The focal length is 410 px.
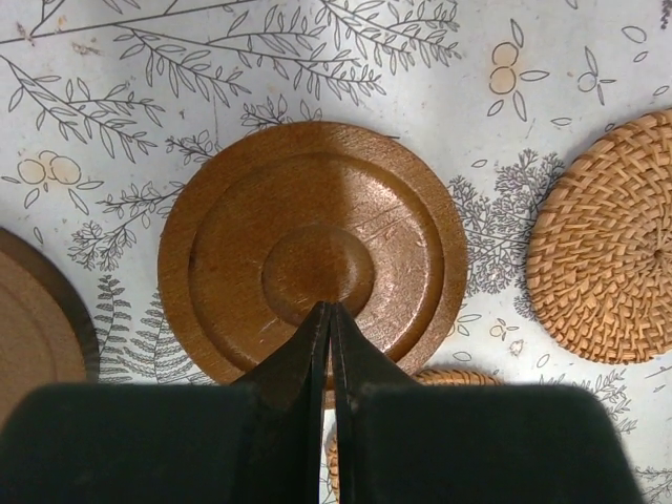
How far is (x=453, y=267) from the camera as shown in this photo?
0.483 feet

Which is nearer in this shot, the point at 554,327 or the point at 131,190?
the point at 131,190

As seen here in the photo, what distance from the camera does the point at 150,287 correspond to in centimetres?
14.9

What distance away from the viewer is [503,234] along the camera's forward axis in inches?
6.20

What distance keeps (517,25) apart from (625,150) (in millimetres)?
60

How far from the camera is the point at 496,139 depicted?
0.476ft

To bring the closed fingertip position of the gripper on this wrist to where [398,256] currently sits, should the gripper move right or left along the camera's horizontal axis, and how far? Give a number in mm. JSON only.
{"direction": "right", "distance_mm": 25}

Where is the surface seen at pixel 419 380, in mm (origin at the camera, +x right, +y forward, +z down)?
(34, 170, 51)

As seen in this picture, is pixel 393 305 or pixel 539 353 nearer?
pixel 393 305

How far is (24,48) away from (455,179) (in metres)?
0.143

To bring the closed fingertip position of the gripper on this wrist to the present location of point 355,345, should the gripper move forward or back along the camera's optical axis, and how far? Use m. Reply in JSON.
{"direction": "back", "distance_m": 0.050}

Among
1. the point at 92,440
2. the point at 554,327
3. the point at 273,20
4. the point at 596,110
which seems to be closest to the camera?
the point at 92,440

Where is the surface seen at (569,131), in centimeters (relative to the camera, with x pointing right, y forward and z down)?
(8.4, 14.7, -4.6)

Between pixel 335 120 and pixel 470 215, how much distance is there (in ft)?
0.202

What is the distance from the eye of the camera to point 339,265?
0.467 ft

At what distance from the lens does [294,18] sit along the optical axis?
0.412 ft

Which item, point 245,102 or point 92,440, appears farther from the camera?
point 245,102

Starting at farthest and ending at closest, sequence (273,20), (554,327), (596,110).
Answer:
1. (554,327)
2. (596,110)
3. (273,20)

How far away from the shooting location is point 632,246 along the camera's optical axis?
0.159 m

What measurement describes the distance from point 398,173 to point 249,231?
5.3cm

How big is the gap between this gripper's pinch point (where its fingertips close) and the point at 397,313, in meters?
0.026

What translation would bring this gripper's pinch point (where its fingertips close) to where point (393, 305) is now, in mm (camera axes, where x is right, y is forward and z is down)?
(24, 0, -1)

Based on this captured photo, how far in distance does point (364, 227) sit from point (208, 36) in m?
0.077

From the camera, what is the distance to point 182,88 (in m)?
0.129

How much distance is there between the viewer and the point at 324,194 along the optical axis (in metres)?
0.135

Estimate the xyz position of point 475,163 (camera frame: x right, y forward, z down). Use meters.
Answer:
(0.049, 0.147, -0.034)

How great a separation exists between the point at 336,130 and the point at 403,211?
0.115 feet
